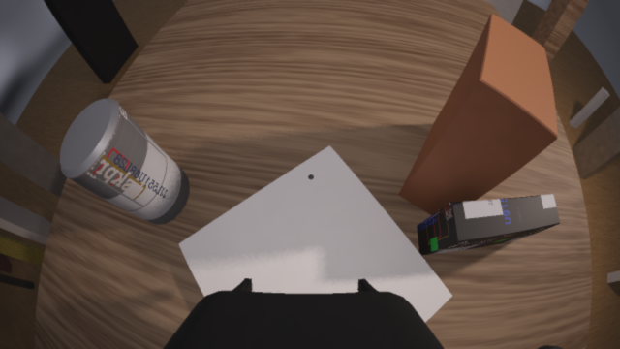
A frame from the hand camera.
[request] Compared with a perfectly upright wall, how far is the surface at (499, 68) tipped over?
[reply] 90°
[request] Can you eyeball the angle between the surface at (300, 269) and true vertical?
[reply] 90°
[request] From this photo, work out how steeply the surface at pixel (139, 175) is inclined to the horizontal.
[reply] 90°
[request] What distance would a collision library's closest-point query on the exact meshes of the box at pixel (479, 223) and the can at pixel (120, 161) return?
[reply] 21.8 cm
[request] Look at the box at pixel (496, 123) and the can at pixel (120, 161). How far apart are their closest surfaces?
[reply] 20.1 cm
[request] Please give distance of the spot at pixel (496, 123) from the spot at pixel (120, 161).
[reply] 22.2 cm
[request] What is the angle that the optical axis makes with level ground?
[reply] 65°
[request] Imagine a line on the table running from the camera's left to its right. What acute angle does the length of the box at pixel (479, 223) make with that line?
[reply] 0°
